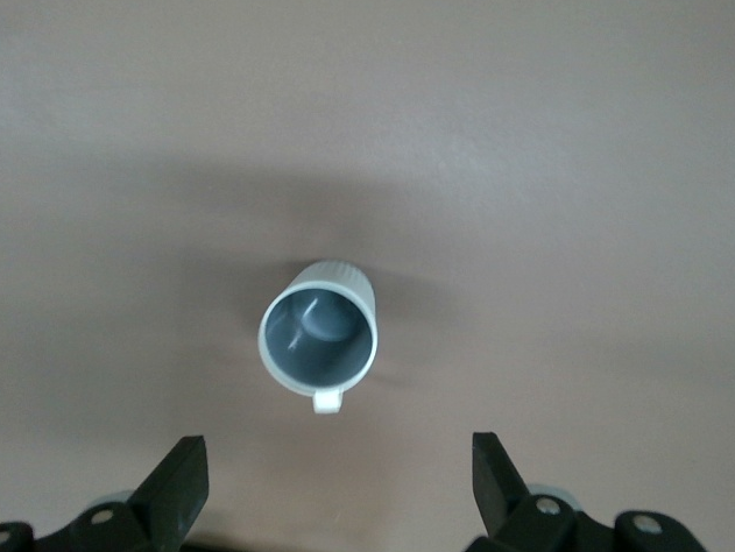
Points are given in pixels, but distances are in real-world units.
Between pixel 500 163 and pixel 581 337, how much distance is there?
0.174 meters

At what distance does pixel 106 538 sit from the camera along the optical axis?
0.096m

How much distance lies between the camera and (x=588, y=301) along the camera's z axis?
397 millimetres

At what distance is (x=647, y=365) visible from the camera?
0.408m

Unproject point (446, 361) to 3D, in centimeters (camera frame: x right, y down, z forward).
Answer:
(7.3, 7.9, 41.6)

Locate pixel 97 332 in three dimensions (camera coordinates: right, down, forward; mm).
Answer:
(-255, 53, 424)

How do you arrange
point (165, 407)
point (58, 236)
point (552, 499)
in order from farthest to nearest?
point (165, 407) > point (58, 236) > point (552, 499)

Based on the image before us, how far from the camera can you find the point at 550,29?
34.9 centimetres

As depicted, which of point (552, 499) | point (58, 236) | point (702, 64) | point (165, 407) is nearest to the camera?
point (552, 499)

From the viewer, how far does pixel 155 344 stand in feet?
1.391

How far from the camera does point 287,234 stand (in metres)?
0.395

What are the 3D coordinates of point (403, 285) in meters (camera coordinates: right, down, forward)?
(0.032, 0.009, 0.401)

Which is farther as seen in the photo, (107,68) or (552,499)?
(107,68)

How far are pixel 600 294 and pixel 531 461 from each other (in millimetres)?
176

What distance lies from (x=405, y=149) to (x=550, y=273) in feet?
0.542

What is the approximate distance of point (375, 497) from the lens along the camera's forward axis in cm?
45.2

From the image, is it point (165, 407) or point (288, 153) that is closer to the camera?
point (288, 153)

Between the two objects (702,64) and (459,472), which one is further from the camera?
(459,472)

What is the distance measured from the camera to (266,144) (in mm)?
379

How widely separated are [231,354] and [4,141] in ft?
0.878

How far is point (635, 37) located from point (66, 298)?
21.08 inches

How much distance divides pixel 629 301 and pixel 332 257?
10.47 inches

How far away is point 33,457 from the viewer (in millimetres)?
458
